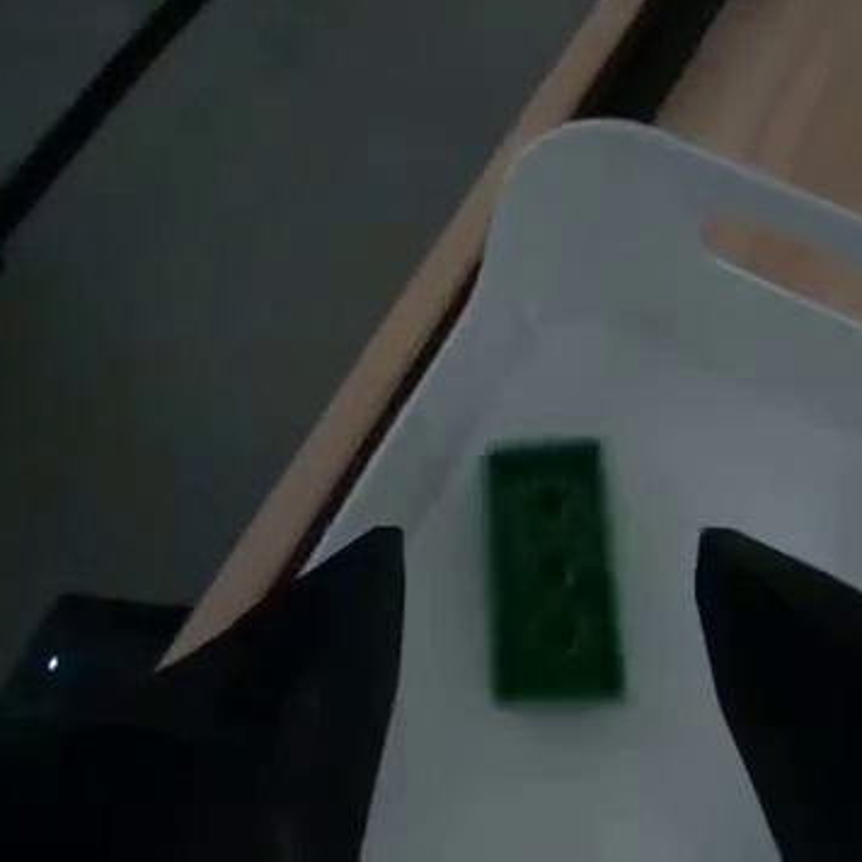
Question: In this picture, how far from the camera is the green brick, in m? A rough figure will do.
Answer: Maybe 0.19 meters.

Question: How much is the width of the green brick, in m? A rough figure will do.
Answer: 0.03 meters, roughly.

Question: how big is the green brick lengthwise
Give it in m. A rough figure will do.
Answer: Maybe 0.06 meters.

